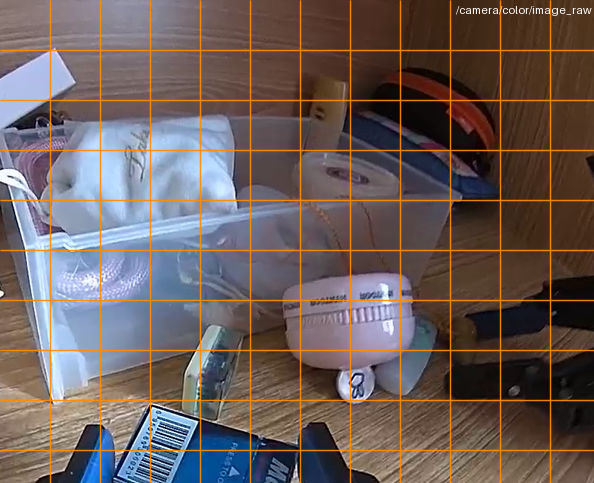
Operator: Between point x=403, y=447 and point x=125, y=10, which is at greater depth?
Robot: point x=125, y=10
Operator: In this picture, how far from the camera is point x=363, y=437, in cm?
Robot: about 18.6 cm
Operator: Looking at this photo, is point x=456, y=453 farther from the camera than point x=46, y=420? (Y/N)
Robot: Y
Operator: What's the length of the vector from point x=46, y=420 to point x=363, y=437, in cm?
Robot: about 13.9 cm
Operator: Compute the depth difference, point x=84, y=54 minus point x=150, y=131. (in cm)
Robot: about 15.0 cm
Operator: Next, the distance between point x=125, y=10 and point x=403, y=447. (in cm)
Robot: about 39.5 cm
